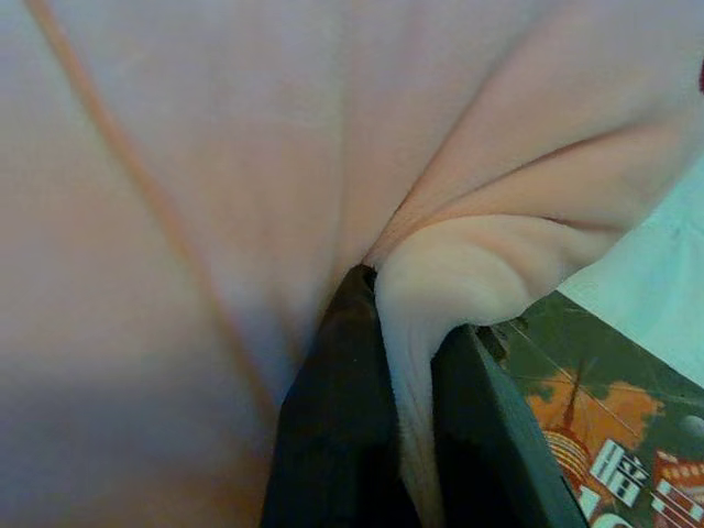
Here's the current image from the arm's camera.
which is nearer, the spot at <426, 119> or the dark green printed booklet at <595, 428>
spot at <426, 119>
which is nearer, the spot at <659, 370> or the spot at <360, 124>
spot at <360, 124>
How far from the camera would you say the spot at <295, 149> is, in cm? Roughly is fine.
8
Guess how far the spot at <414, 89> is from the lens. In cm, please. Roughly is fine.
8
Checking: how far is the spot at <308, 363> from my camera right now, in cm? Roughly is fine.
7
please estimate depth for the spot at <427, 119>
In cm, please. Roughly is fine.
8
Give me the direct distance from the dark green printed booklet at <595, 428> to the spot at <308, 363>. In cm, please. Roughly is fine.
12
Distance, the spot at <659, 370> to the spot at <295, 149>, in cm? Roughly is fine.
15
